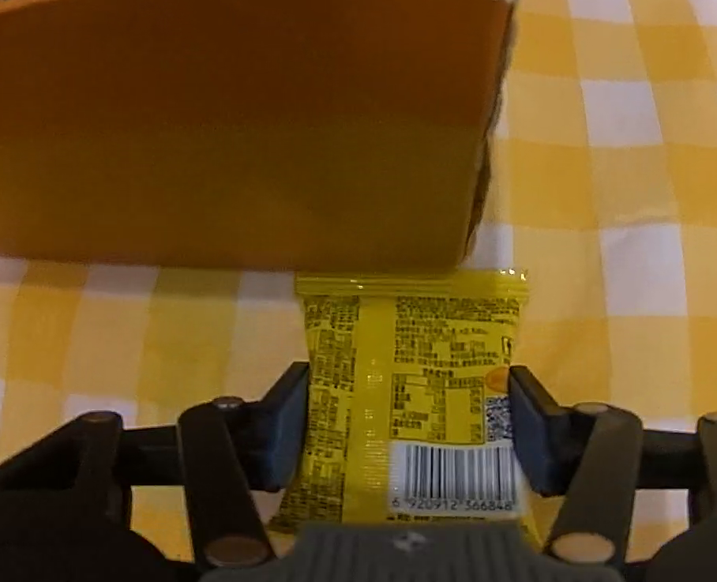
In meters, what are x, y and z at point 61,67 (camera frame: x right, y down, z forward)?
(-0.053, -0.037, 0.089)

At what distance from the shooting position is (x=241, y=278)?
0.593 ft

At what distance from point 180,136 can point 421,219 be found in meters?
0.059

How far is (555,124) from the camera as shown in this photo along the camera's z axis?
18.9 cm

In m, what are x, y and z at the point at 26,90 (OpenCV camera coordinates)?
(-0.064, -0.036, 0.095)

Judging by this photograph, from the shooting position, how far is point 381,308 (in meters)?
0.169

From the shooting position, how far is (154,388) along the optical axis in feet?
0.566

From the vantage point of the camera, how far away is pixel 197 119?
10.4 centimetres

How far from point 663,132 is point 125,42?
177mm

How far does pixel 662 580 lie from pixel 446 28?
7.6cm

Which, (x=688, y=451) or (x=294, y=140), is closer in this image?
(x=688, y=451)

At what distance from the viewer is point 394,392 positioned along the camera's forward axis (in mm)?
159

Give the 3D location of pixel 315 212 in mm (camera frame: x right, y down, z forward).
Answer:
(-10, -18, 139)

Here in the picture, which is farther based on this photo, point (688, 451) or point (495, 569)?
point (688, 451)

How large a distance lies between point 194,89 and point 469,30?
4.8cm

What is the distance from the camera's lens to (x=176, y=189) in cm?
13.1

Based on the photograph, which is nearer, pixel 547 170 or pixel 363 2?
pixel 363 2

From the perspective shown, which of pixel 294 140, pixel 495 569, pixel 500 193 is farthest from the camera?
pixel 500 193

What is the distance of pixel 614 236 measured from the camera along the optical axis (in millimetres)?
174

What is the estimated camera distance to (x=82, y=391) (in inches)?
6.86

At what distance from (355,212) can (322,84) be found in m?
0.047

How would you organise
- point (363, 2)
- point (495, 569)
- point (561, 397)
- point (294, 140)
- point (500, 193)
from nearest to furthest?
1. point (495, 569)
2. point (363, 2)
3. point (294, 140)
4. point (561, 397)
5. point (500, 193)

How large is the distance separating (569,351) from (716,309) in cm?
5.2
